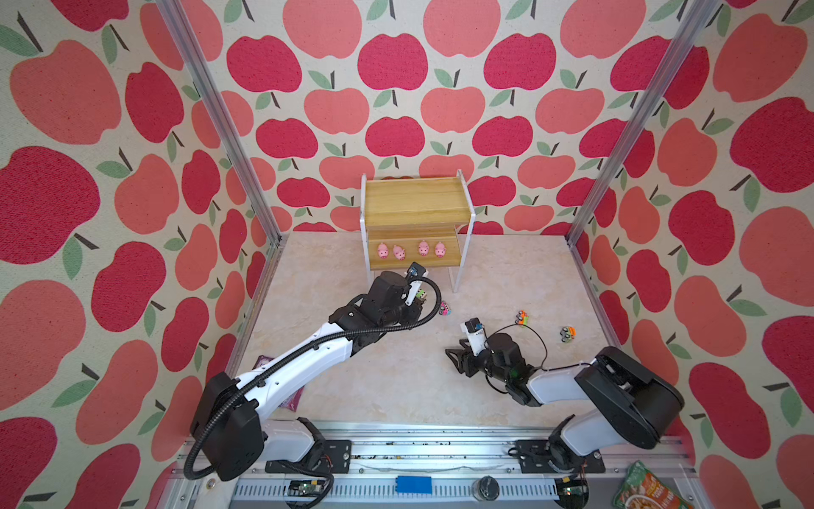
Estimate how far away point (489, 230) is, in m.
1.250
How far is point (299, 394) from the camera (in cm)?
84.7
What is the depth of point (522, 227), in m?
1.258
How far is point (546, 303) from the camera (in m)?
1.048
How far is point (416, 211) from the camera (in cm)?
83.4
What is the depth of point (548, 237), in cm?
123.7
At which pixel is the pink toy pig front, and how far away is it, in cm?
(440, 249), 95.0 cm
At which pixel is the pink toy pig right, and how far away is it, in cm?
(383, 251), 94.3 cm
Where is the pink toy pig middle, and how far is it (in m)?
(399, 253), 0.936 m
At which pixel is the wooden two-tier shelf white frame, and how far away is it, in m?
(408, 223), 0.802 m
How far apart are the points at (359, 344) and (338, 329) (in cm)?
5.0
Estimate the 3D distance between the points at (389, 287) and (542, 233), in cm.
91.5
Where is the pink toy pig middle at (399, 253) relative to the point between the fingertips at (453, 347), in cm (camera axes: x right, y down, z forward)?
-15.8, -27.5, 2.9
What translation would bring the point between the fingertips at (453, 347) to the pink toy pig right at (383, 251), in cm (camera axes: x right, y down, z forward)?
-20.9, -28.2, 3.6
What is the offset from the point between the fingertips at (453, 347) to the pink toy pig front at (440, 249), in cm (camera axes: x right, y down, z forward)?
-3.4, -28.9, 4.3
